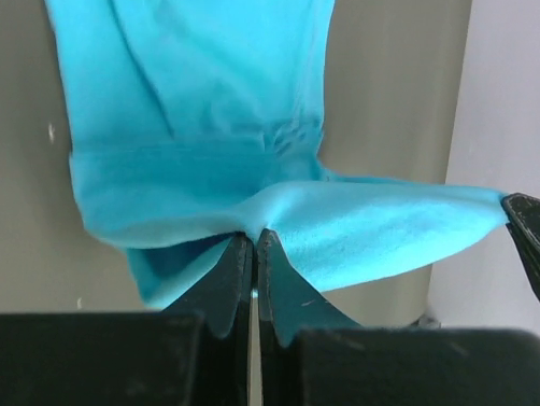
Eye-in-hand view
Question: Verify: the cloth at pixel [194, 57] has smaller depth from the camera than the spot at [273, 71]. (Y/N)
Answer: Y

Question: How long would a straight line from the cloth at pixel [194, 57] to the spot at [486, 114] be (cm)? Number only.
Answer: 48.0

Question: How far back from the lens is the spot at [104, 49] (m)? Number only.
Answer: 0.223

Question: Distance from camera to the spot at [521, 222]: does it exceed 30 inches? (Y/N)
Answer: N

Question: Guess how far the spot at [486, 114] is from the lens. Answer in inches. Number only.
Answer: 23.1

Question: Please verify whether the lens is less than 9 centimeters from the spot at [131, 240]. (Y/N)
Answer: N

